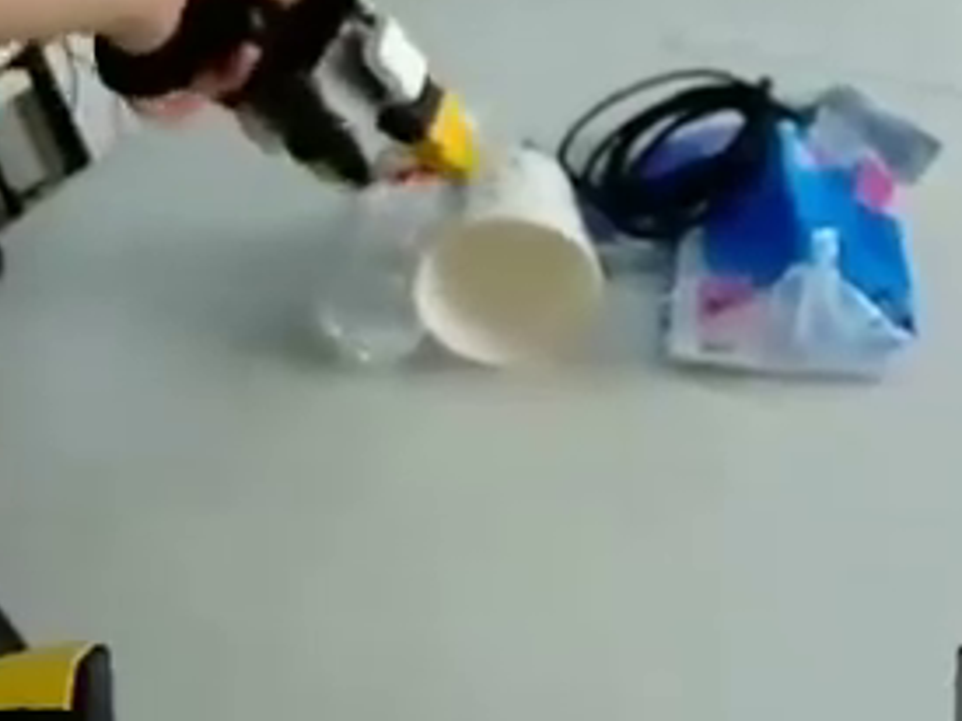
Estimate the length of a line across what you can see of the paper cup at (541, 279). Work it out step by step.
True size ≈ 6.8 cm
Endpoints: (448, 221), (596, 314)
Size in pixels = √((596 − 448)² + (314 − 221)²) = 175 px
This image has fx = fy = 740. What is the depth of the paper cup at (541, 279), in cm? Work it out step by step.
Distance from the camera = focal length × true size ÷ size in pixels = 740 × 6.8 ÷ 175 = 28.8 cm
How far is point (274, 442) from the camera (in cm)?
29.2
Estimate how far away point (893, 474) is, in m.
0.233
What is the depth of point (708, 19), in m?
0.592
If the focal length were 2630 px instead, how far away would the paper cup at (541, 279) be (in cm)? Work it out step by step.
Distance from the camera = focal length × true size ÷ size in pixels = 2630 × 6.8 ÷ 175 = 102.2 cm
